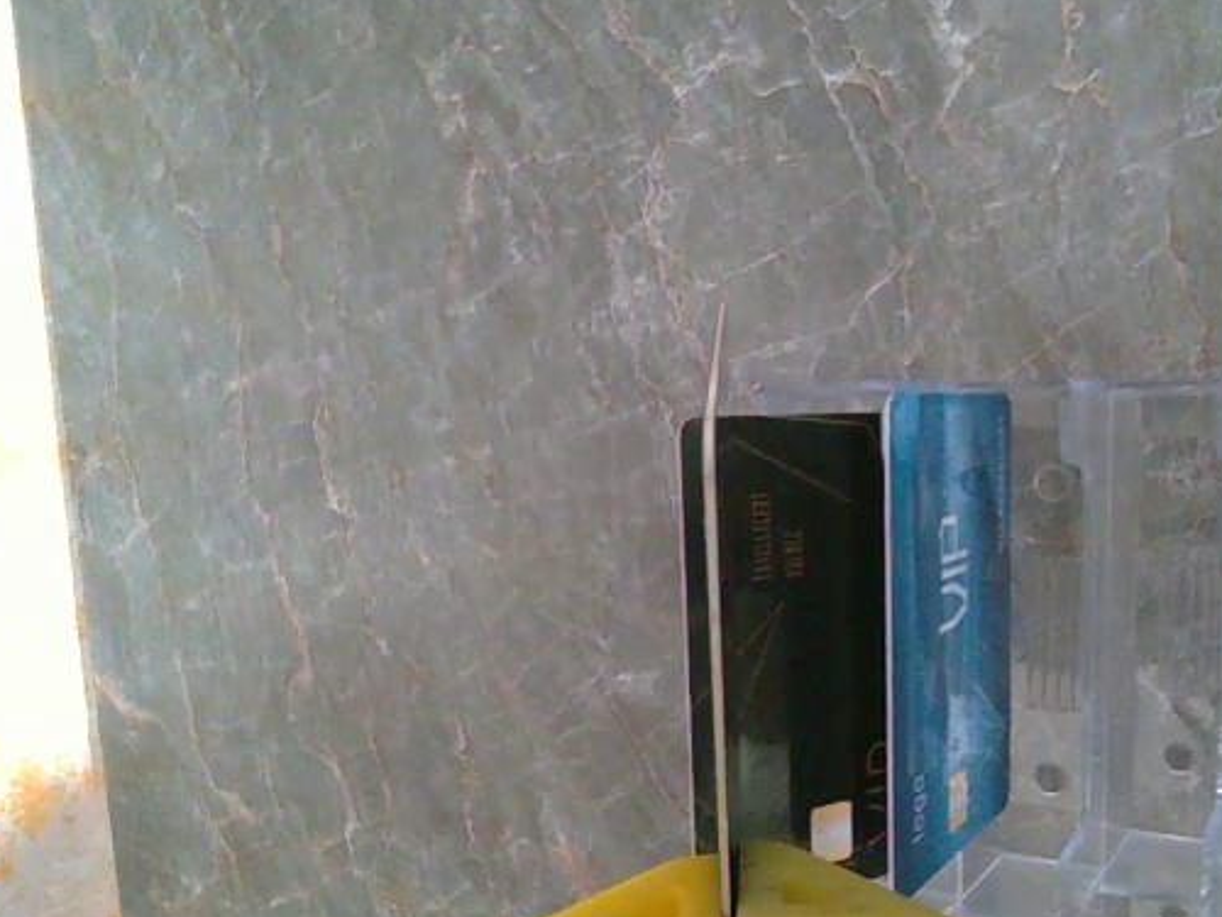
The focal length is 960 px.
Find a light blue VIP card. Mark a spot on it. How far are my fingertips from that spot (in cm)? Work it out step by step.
Where the fingertips would meet: at (748, 896), depth ≈ 9.4 cm
Light blue VIP card: at (947, 438), depth ≈ 16.6 cm
Forward = object depth - fingertip depth = 16.6 - 9.4 = 7.2 cm
Right of the fingertips ≈ 3.5 cm
Down from the fingertips ≈ -5.2 cm
Total distance = sqrt(forward^2 + right^2 + down^2) = sqrt(7.2^2 + 3.5^2 + (-5.2)^2) = 9.5 cm
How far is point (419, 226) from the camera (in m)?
0.307
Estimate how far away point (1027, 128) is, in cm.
22.8
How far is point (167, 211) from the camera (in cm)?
35.5
